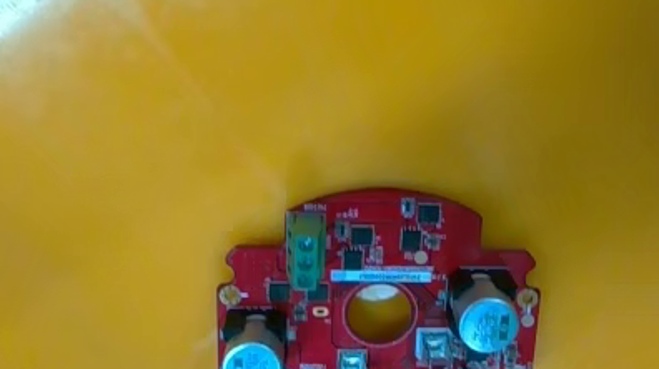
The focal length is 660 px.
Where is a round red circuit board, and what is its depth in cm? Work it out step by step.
Pixel: (378, 328)
Endpoints: (220, 330), (536, 330)
Span in the image = 536 − 220 = 316 px
True span ≈ 9.1 cm
Depth = focal length × true span / span in the image = 660 × 9.1 / 316 = 19.0 cm
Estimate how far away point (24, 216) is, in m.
0.179
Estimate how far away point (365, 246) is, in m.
0.180
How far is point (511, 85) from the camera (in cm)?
16.9
